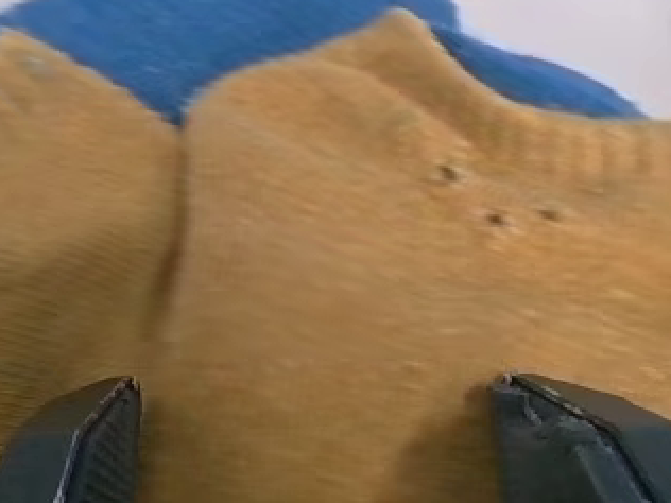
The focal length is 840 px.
In terms of distance from the camera, by what margin does the surface at (117,37) exceed the surface at (134,378)?
Answer: The surface at (117,37) is 2.3 inches farther back.
In terms of distance from the camera, by what margin does the surface at (119,45) exceed the surface at (266,259)?
Answer: The surface at (119,45) is 1.7 inches farther back.
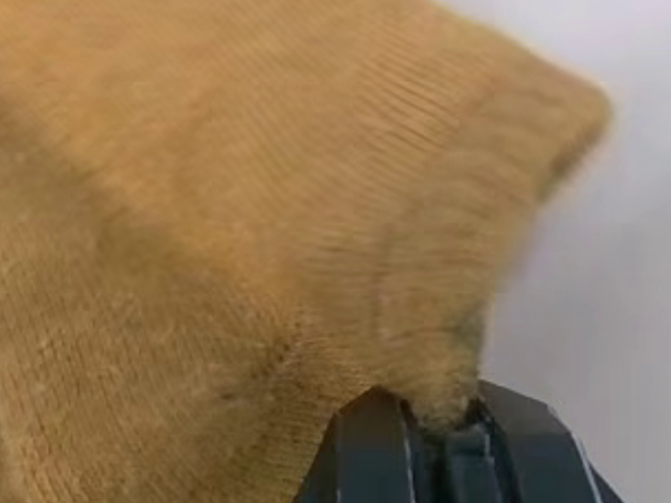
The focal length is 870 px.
In terms of distance from the camera, by what margin does the surface at (16,175) exceed the surface at (107,442)?
Answer: The surface at (16,175) is 1.0 inches farther back.
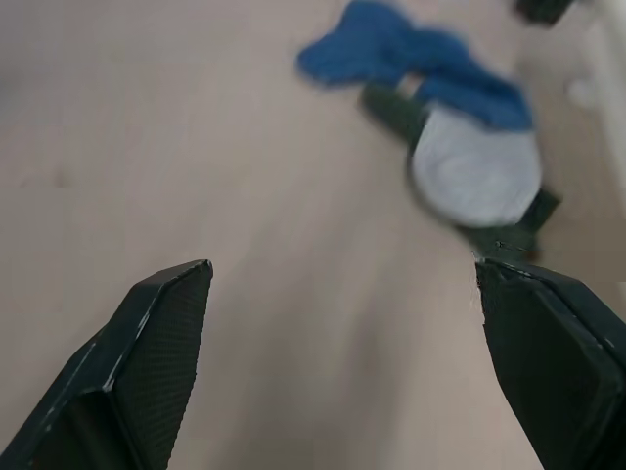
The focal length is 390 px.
In terms of distance from the camera, by what margin does the surface at (454,51) exceed the surface at (500,233)?
Answer: The surface at (454,51) is 3.2 inches farther back.
